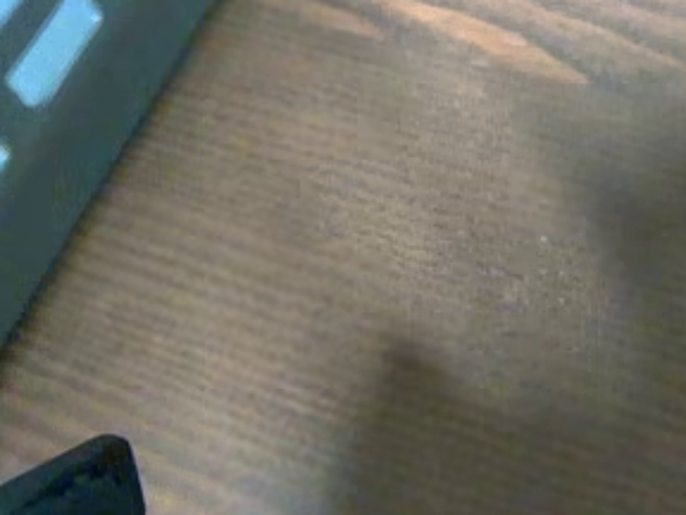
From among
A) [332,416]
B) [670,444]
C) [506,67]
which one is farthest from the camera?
[506,67]

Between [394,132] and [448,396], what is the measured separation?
0.074 metres

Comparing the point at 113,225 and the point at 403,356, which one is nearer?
the point at 403,356

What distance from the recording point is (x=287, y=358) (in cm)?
19.4

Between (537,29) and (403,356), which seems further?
(537,29)

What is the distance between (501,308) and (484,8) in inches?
3.67

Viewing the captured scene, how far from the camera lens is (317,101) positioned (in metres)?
0.222

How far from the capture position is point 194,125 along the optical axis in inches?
8.97

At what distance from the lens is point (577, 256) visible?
7.32 inches

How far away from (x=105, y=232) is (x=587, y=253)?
4.94 inches

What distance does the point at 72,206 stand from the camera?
0.697ft

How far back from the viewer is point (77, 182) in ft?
0.687

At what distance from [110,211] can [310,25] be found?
0.250 ft

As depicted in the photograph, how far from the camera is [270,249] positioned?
207 millimetres

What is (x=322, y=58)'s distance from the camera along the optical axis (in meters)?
0.227

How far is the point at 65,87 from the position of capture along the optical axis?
0.184 metres

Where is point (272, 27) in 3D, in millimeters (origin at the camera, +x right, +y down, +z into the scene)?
(-20, -68, 236)

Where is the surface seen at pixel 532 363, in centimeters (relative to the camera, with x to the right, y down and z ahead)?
(4.4, 2.5, 17.9)

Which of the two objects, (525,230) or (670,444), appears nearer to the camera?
(670,444)

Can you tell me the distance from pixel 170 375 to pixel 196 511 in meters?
0.033

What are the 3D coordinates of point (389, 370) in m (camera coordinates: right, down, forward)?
(0.012, 0.027, 0.187)

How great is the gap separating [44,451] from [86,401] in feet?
0.045

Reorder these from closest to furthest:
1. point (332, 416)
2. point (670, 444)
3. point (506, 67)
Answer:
point (670, 444) → point (332, 416) → point (506, 67)
